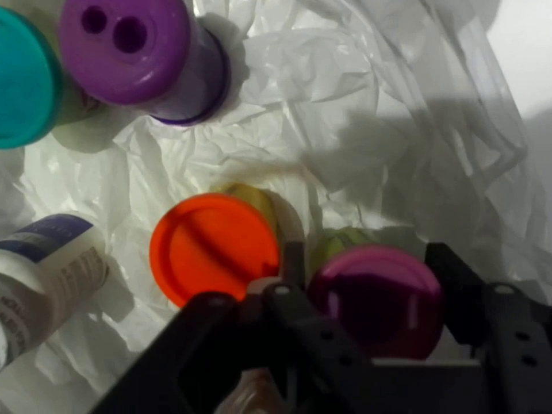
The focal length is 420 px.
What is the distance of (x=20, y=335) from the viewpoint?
0.530ft

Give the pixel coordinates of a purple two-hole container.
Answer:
[127,46]

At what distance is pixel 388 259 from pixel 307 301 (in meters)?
0.038

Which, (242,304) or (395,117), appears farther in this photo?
(395,117)

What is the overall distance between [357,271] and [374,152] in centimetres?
6.6

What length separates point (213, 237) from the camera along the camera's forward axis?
6.49 inches

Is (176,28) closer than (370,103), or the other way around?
(176,28)

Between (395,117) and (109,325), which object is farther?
(109,325)

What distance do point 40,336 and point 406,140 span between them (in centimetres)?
17.4

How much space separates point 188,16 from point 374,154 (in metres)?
0.095

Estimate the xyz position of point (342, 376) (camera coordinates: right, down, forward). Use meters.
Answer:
(0.013, 0.033, 0.082)

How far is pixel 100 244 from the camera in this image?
0.217 m

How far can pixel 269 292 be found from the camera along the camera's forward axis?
0.123m

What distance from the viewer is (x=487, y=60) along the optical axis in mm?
179

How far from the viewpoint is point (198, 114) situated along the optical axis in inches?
7.27

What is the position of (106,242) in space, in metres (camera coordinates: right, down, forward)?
(-0.086, 0.018, 0.218)

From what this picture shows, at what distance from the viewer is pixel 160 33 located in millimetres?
136

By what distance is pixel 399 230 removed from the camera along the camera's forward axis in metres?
0.193

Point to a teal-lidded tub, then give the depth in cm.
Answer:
(1, 81), 16.0 cm

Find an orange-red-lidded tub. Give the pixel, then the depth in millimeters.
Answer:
(213, 248), 166 millimeters
